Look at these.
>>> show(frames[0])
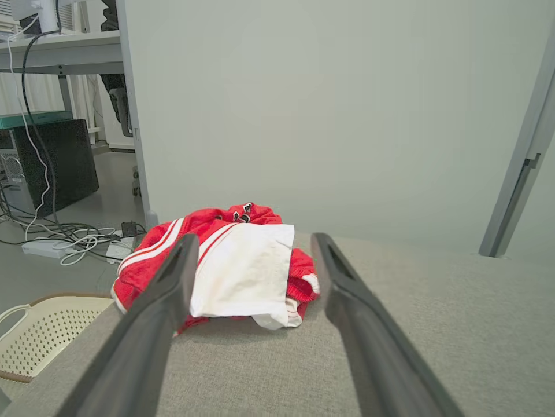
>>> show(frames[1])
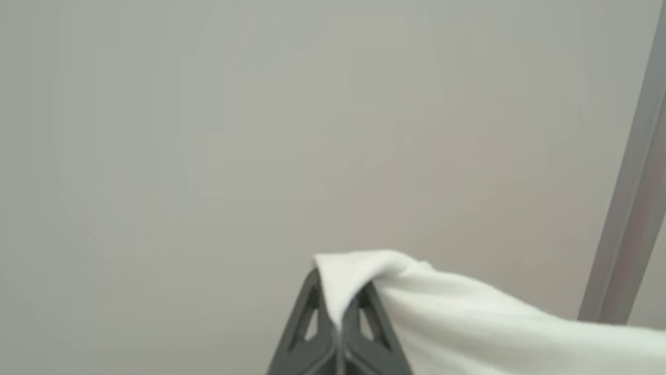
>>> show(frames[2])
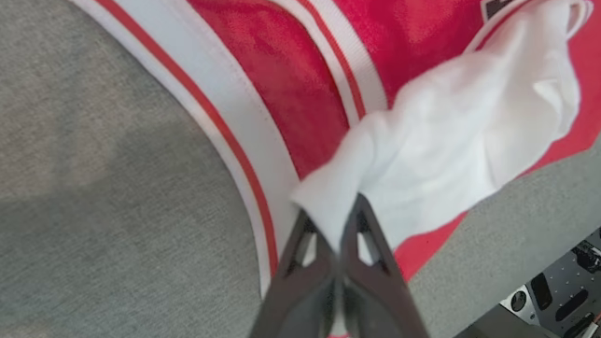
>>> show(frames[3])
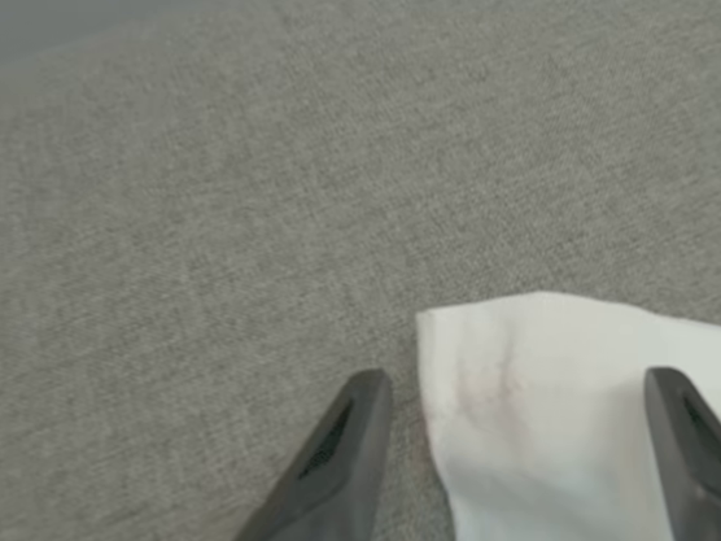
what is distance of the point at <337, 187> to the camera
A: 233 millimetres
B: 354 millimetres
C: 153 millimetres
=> C
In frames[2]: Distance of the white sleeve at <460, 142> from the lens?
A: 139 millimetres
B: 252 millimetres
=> A
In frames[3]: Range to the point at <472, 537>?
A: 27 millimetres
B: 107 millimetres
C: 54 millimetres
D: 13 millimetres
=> B
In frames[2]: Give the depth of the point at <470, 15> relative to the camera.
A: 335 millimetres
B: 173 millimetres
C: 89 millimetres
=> B
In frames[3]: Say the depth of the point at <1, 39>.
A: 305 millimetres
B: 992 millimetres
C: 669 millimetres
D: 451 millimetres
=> D
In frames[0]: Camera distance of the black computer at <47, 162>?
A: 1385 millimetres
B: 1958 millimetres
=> A
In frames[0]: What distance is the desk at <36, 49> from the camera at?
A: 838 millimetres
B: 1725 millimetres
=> A
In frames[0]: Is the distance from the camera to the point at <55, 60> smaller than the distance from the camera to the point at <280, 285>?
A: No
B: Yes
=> A
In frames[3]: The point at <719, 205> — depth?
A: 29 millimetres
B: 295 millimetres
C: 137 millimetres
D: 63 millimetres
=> C
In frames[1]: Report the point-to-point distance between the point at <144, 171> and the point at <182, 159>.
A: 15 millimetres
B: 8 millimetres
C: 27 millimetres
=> C
